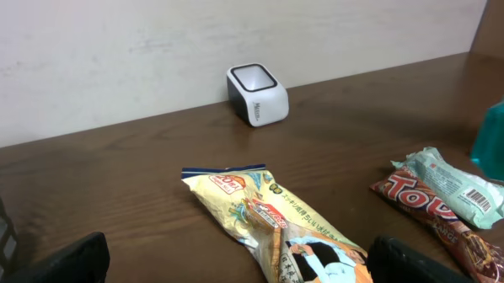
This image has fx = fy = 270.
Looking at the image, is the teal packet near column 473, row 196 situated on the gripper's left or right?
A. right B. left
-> A. right
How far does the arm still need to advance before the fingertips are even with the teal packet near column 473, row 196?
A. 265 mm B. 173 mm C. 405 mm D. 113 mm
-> B. 173 mm
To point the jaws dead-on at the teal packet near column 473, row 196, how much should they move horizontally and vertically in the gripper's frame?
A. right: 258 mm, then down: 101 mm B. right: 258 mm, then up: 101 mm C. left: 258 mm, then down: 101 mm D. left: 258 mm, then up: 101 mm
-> A. right: 258 mm, then down: 101 mm
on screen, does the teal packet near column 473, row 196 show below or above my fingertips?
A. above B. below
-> A. above
